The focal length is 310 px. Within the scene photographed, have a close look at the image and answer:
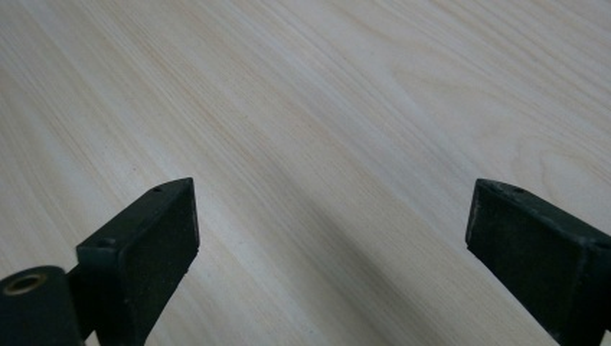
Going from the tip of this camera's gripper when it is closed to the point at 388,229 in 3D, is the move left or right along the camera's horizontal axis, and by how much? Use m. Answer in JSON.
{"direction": "right", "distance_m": 0.033}

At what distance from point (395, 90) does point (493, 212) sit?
105 millimetres

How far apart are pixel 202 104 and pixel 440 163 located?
13.6 cm

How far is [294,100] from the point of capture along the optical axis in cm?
17.8

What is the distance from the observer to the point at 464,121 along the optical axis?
0.166m

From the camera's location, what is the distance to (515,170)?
0.157 m

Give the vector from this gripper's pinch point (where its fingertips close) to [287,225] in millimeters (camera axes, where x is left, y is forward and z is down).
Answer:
(18, 48, 21)

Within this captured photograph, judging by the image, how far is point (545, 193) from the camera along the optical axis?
0.154 m

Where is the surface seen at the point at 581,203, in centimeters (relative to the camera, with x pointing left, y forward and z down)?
(-13.4, 15.1, 1.5)

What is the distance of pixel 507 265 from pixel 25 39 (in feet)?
0.955

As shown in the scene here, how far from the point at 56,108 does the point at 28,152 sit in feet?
0.099

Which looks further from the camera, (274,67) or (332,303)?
(274,67)

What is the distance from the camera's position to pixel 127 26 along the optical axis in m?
0.202

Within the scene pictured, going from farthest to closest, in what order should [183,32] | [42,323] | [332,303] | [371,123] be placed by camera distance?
[183,32] → [371,123] → [332,303] → [42,323]

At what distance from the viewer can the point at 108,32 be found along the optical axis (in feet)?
0.661

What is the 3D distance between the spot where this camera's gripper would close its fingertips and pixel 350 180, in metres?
0.053

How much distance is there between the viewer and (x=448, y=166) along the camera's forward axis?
16.1cm

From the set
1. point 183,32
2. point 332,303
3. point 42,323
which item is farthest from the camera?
point 183,32

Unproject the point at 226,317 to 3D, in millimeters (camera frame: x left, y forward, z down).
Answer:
(38, 152, 71)

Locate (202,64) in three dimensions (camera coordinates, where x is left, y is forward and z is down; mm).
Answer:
(62, 189, -66)

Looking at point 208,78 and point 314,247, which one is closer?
point 314,247

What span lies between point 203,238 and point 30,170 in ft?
0.375

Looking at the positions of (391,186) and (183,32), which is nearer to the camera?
(391,186)

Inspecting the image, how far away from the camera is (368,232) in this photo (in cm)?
15.6

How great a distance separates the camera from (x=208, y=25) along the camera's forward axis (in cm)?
19.6

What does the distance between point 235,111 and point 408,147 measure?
0.098 m

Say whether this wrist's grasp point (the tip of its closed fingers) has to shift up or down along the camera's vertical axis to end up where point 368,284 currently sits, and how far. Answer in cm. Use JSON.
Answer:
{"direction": "down", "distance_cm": 4.7}
